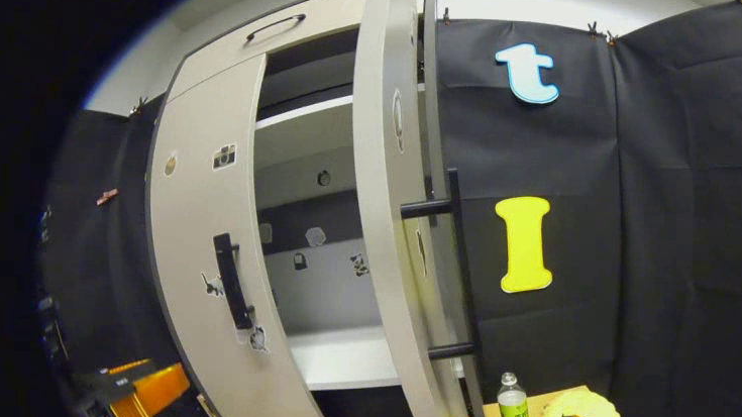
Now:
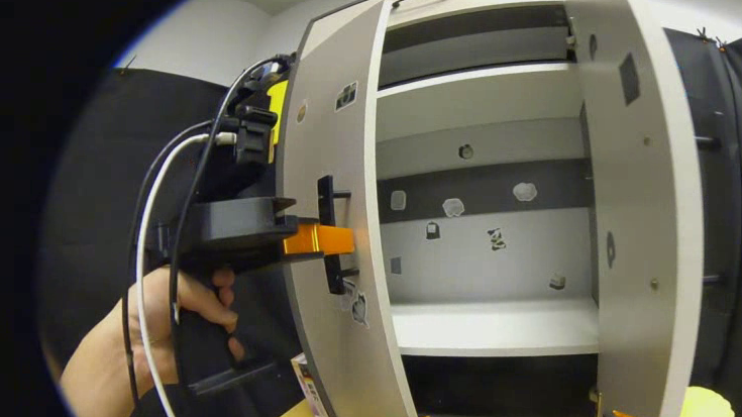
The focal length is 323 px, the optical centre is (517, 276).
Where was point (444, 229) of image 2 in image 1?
[310, 259]
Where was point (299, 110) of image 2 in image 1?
[167, 162]
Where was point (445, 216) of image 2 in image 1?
[309, 246]
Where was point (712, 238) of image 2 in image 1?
[584, 240]
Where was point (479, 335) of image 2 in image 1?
[344, 367]
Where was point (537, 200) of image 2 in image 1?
hidden
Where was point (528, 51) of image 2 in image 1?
hidden
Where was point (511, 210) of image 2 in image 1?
hidden
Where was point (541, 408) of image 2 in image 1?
out of view
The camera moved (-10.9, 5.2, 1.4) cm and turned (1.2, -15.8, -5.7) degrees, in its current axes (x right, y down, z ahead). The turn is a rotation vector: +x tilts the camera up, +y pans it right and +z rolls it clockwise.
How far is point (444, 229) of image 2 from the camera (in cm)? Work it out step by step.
Match in image 1: (310, 259)
Lens distortion: too large to triangulate
Depth ≈ 74.7 cm
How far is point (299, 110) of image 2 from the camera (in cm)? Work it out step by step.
Match in image 1: (167, 162)
Lens distortion: too large to triangulate
Depth ≈ 33.7 cm
